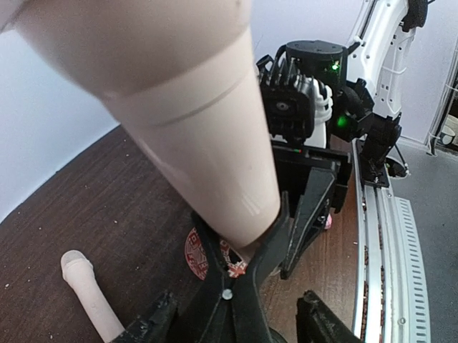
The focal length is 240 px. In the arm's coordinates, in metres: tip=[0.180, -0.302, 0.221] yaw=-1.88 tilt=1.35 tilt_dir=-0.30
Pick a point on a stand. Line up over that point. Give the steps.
Stand: at (195, 255)
Spot straight below the gripper: (237, 303)
Offset right in the picture: about -0.059 m
Offset up in the picture: about 0.139 m
Picture right, in the arm's axes = (cos(yaw), sin(yaw)) = (cos(-1.88), sin(-1.88)) = (-0.304, -0.953)
Picture up, in the arm's axes = (-sin(yaw), cos(yaw)) = (0.953, -0.304)
Move = offset right * picture right + offset up * picture up = -0.059 * (-0.304, -0.953) + 0.139 * (0.953, -0.304) = (0.150, 0.014) m
Target = tip + move = (0.180, -0.302) + (0.150, 0.014) = (0.330, -0.288) m
Distance to move = sqrt(0.150^2 + 0.014^2) = 0.151 m
Already lined up (within 0.02 m)? 0.151 >= 0.02, so no
